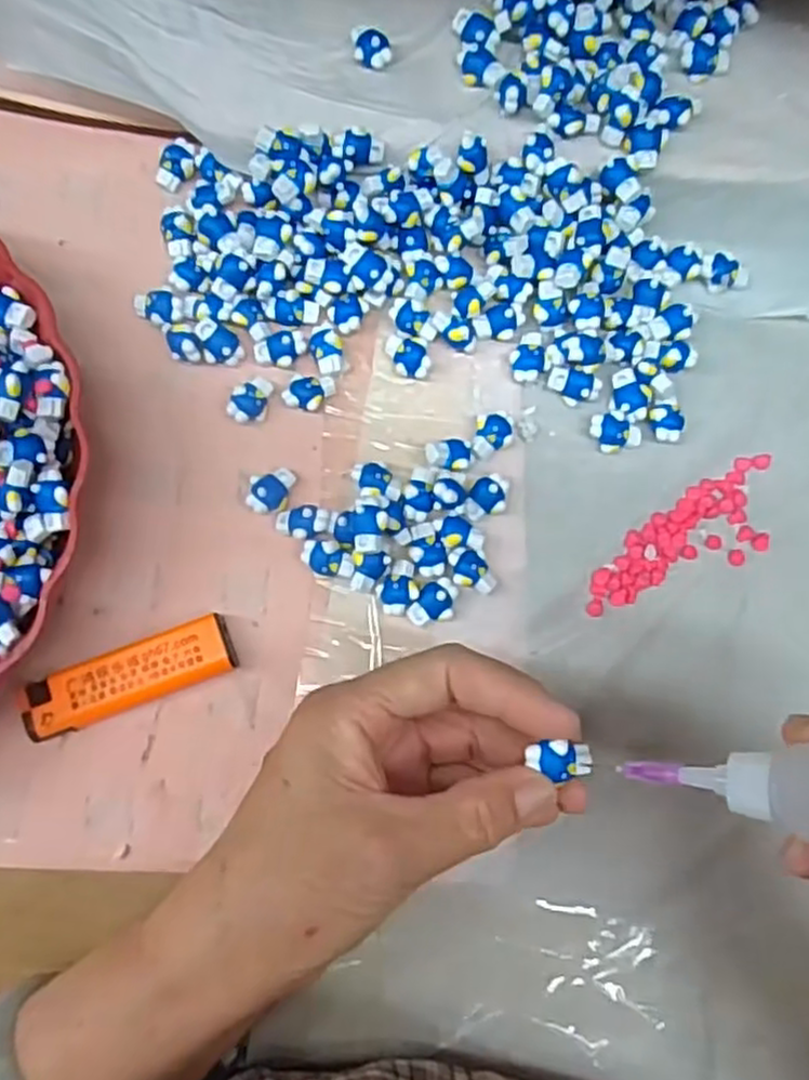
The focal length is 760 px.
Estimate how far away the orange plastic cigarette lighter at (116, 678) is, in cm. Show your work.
Endpoints: (22, 719), (230, 638)
Physical size ≈ 8.7 cm
Size in the image = sqrt((230 - 22)^2 + (719 - 638)^2) = 223 px
Depth = focal length * physical size / size in the image = 760 * 8.7 / 223 = 29.7 cm
